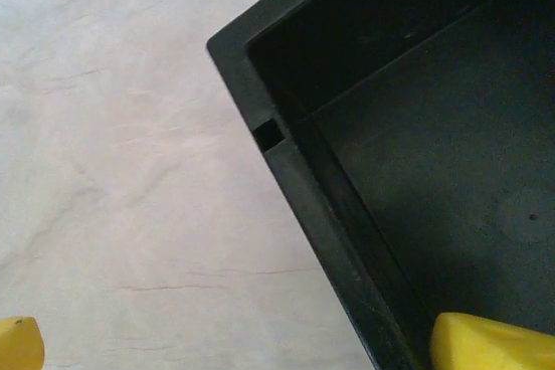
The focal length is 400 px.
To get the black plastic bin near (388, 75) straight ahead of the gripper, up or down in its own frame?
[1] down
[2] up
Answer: 2
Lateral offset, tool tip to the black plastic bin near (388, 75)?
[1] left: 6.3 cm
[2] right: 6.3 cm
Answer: 2
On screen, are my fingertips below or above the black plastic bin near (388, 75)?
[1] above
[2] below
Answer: 2
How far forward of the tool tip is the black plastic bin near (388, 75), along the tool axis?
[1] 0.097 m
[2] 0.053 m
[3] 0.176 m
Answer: 1
